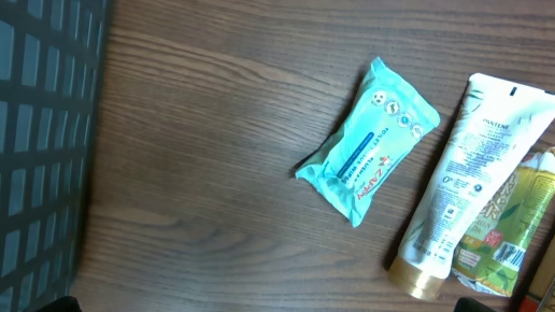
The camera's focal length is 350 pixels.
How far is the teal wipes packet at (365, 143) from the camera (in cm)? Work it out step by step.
Actual size ≈ 12.5 cm
Opposite edges: (324, 196), (411, 85)
Size in pixels = √((411 − 324)² + (196 − 85)²) = 141 px
Depth = focal length × actual size ÷ size in pixels = 350 × 12.5 ÷ 141 = 31.0 cm
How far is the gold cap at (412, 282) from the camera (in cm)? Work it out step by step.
Actual size ≈ 2.5 cm
Opposite edges: (407, 293), (420, 269)
Size in pixels = √((420 − 407)² + (293 − 269)²) = 27 px
Depth = focal length × actual size ÷ size in pixels = 350 × 2.5 ÷ 27 = 32.4 cm
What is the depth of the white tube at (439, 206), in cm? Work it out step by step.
Actual size ≈ 20.9 cm
Opposite edges: (390, 279), (522, 85)
Size in pixels = √((522 − 390)² + (279 − 85)²) = 235 px
Depth = focal length × actual size ÷ size in pixels = 350 × 20.9 ÷ 235 = 31.1 cm
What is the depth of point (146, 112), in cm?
33.1
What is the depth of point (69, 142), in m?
0.256
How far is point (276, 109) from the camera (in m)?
0.332
